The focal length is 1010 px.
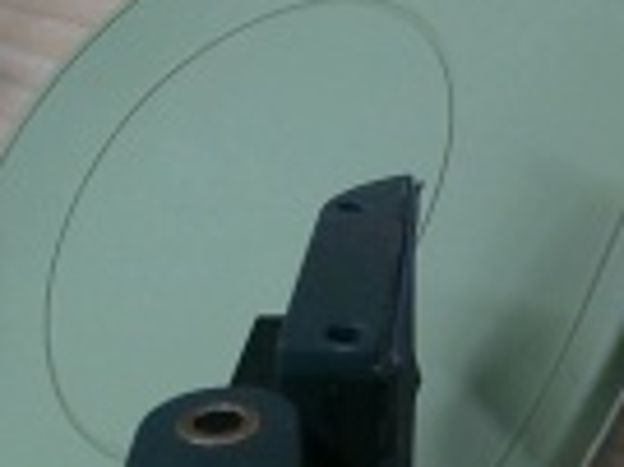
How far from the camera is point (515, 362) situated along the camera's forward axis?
96 millimetres

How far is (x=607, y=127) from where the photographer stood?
104 mm

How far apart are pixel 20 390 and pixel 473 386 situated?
3.89 inches

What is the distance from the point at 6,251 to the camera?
0.20m

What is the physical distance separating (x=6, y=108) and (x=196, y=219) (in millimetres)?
116

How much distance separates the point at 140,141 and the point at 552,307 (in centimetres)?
11.0

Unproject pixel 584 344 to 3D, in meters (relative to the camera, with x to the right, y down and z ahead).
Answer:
(0.025, 0.010, 0.092)

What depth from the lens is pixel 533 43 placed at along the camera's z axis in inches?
4.89

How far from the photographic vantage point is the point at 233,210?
161 mm

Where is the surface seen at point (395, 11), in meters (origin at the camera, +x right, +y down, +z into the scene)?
(0.014, -0.036, 0.161)

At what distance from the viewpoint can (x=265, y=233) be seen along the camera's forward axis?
149 millimetres

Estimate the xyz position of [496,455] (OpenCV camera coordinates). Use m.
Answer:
(0.017, 0.021, 0.092)

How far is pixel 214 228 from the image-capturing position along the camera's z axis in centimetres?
16.2

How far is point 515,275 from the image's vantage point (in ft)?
0.33

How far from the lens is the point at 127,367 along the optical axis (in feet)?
0.51
